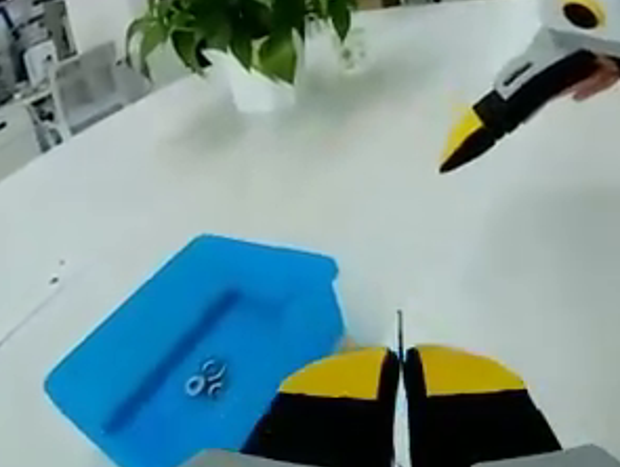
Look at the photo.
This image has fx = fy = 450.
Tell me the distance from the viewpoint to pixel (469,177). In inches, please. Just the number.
15.7
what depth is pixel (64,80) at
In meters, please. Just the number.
2.130
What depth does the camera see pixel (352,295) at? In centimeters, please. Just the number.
31.2
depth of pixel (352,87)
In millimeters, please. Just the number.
741
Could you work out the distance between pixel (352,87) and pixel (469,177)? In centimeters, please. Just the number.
40.5
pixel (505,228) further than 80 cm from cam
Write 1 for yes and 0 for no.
0
